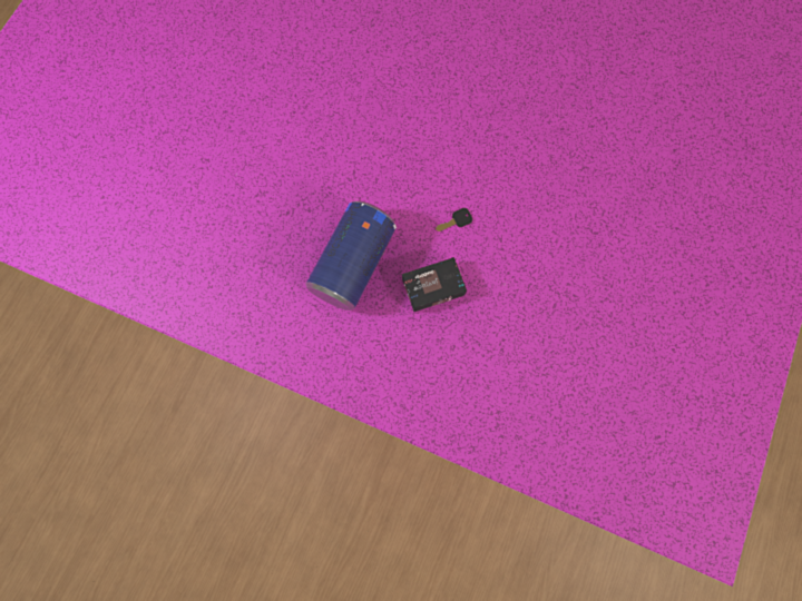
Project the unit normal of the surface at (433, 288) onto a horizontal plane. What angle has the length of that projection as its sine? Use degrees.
0
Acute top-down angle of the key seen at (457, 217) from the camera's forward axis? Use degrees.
63
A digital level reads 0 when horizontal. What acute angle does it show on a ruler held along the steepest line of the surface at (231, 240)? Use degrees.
0
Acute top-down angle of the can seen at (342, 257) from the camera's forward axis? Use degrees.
25
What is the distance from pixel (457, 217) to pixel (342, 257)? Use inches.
6.8
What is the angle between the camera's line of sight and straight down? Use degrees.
14
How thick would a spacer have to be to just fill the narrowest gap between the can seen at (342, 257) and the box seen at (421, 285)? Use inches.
1.3
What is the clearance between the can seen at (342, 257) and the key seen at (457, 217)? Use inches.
2.3
